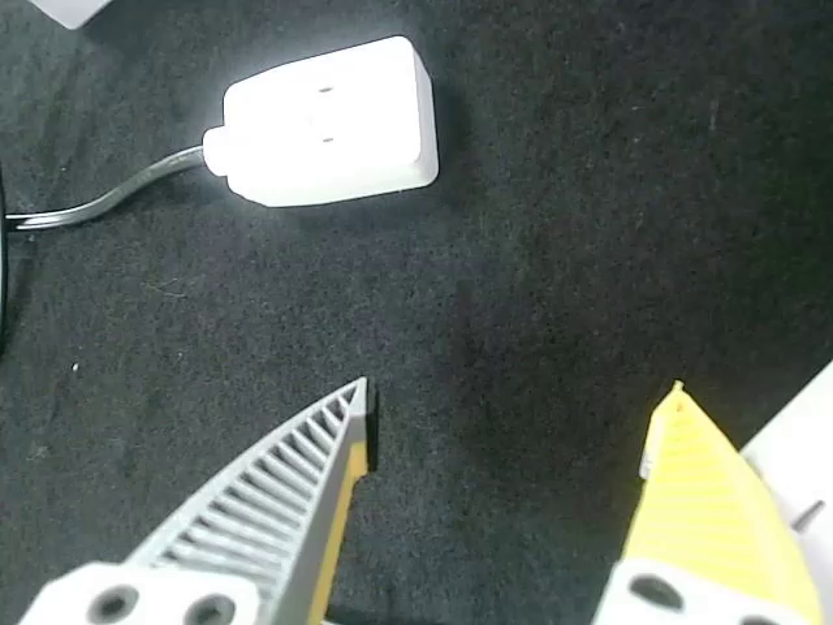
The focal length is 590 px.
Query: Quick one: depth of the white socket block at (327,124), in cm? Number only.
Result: 11.6
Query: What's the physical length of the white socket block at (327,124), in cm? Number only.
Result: 5.1
